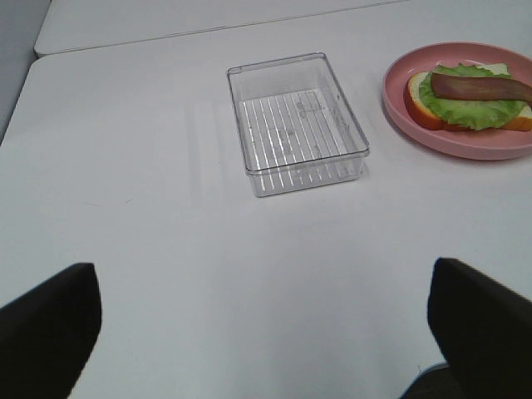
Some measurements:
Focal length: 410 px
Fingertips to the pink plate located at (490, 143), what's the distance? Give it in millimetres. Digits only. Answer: 447
